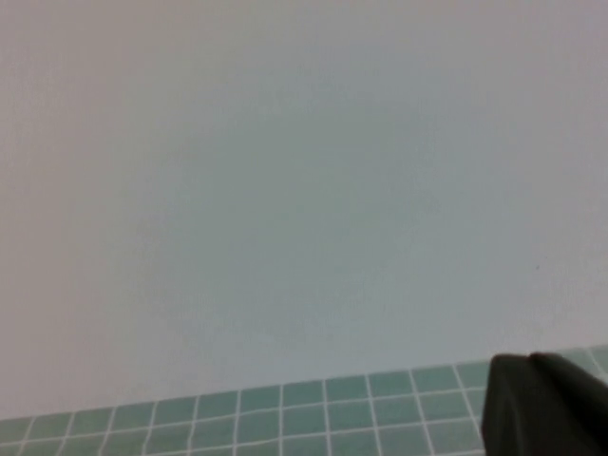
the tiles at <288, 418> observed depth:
23.1 in
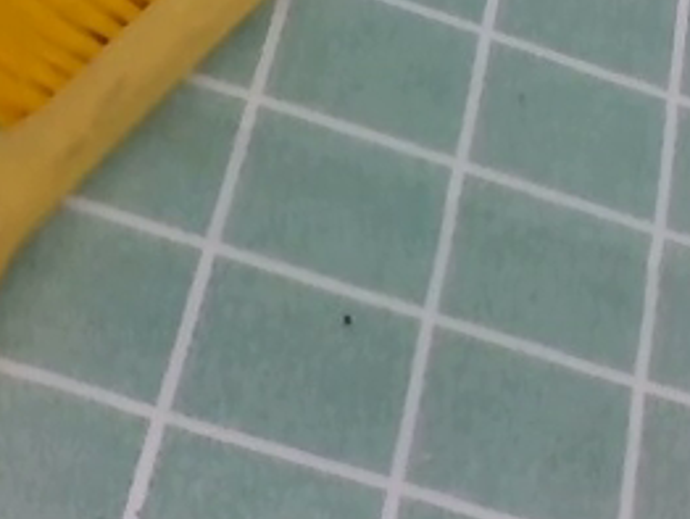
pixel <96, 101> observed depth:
12.2 in
